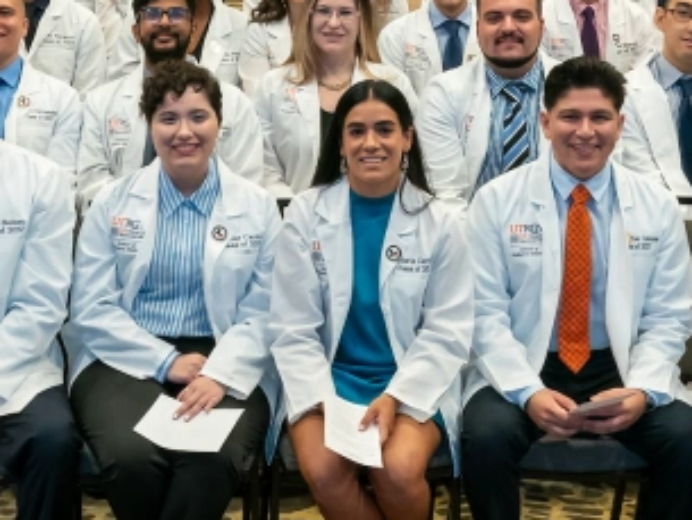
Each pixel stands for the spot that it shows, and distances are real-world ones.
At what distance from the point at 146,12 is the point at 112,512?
1.70m

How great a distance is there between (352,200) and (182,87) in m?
0.52

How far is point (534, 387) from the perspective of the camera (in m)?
4.46

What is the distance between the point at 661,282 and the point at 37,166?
1.63 metres

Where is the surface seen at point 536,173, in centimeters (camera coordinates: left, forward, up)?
(-49, 467, 22)

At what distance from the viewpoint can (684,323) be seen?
4.61m

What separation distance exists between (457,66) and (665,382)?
2.03 meters

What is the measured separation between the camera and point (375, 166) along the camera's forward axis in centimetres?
448

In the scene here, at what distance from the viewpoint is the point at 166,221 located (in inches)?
183

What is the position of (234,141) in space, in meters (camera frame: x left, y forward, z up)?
(0.33, 5.34, 0.36)

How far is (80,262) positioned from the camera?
15.2 feet

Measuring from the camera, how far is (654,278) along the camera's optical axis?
4605 millimetres

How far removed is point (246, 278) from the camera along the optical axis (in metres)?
4.63

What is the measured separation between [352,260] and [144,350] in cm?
58

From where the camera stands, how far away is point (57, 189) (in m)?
4.65

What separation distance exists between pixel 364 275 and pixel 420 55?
6.67ft

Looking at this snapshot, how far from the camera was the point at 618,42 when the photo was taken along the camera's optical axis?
7.01 meters

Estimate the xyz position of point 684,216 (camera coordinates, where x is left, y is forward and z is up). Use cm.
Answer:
(-92, 501, 12)
